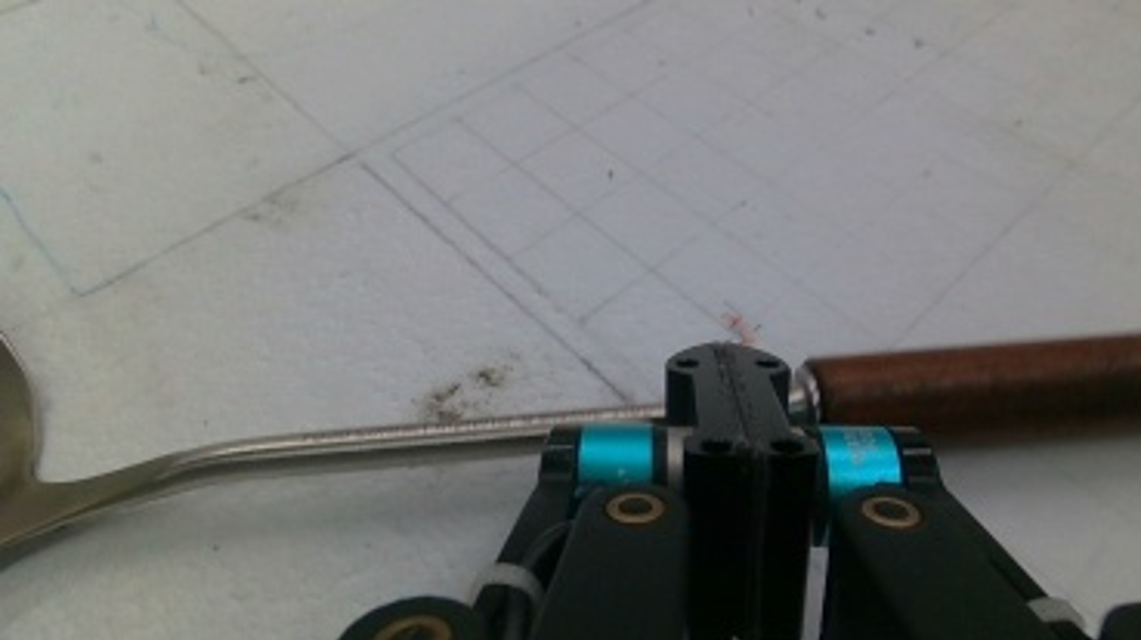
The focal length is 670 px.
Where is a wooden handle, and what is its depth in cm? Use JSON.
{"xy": [1034, 388], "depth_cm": 11.8}
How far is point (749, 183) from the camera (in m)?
0.16
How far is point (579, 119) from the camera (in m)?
0.17
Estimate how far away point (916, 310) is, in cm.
13.7
